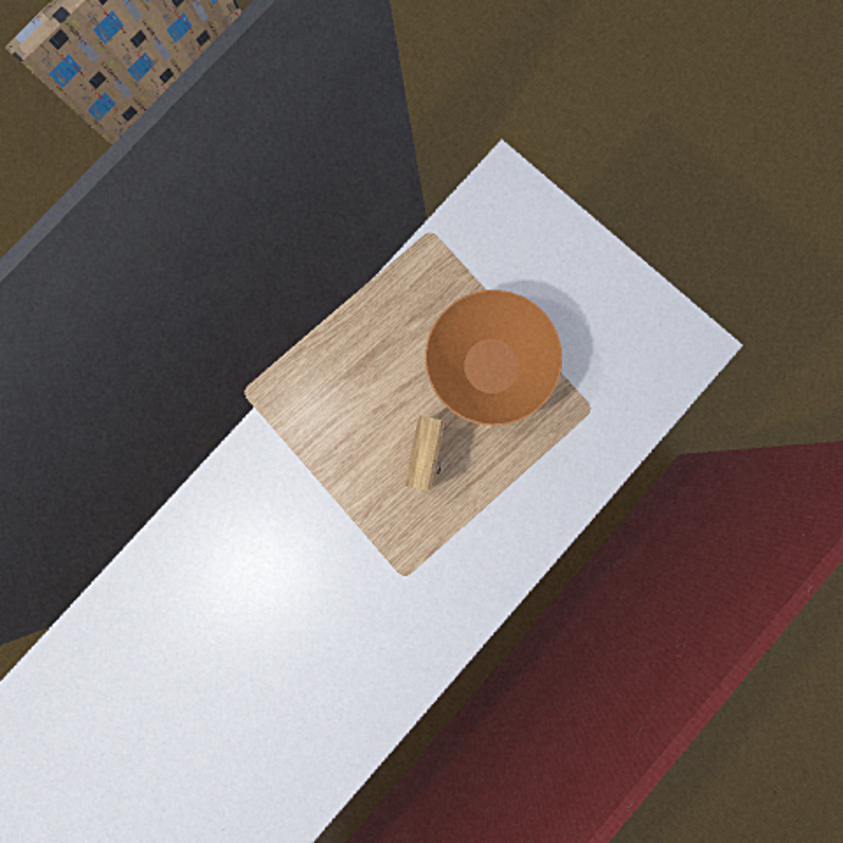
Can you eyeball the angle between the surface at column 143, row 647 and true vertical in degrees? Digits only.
90
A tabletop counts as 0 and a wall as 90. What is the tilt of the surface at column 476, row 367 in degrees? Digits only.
0
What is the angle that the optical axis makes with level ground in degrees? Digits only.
84
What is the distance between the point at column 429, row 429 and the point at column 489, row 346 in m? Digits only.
0.191
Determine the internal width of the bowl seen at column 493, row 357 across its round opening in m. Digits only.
0.199
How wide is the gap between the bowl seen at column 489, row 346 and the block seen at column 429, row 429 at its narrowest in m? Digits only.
0.020
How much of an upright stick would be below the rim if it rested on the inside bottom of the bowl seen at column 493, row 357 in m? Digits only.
0.080
